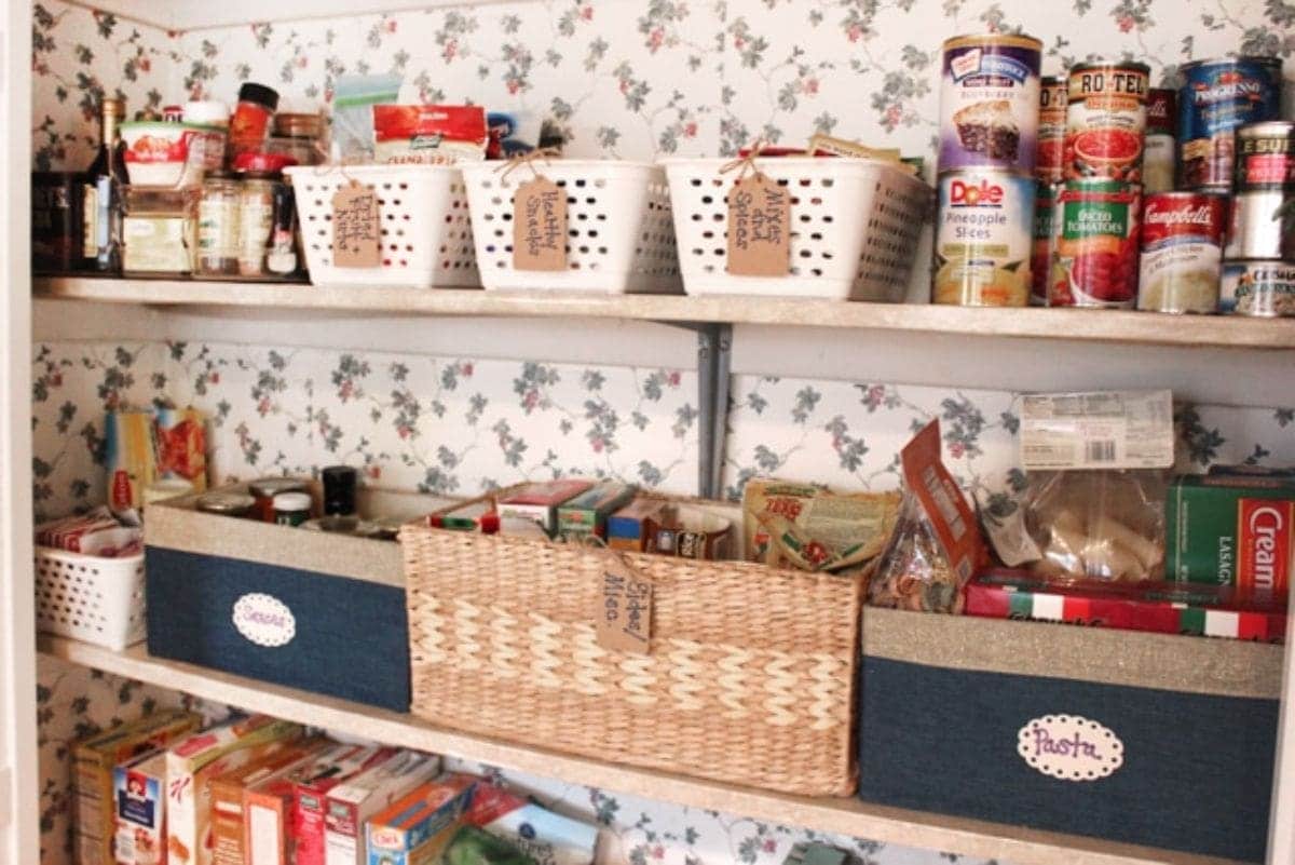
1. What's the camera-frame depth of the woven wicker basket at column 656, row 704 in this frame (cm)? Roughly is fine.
Around 169cm.
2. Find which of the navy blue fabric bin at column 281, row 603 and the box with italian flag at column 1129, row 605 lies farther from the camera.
The navy blue fabric bin sits farther back.
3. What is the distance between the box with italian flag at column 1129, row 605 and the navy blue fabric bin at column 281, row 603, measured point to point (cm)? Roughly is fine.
They're about 80cm apart.
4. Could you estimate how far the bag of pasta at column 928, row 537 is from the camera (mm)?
It's roughly 1637mm from the lens.
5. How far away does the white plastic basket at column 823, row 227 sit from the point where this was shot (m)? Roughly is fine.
1.59m from the camera.
